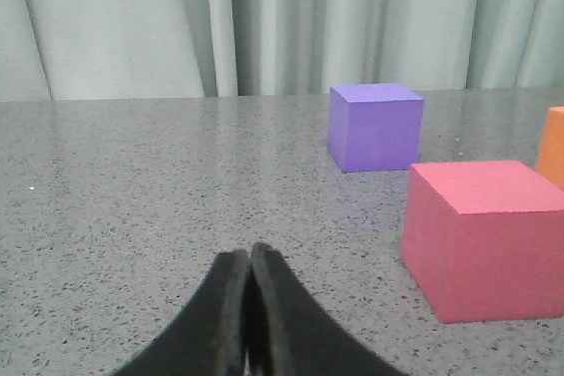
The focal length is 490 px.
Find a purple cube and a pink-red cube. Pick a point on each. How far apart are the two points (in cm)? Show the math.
Purple cube: at (376, 125), depth ≈ 38.9 cm
Pink-red cube: at (487, 237), depth ≈ 21.6 cm
Offset across the image ≈ 6.4 cm
Depth offset = 38.9 − 21.6 = 17.3 cm
Straight-line distance = √(offset across the image² + depth offset²) = √(6.4² + 17.3²) = 18.4 cm
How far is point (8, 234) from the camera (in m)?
0.32
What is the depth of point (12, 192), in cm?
37.9
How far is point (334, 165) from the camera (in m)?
0.42
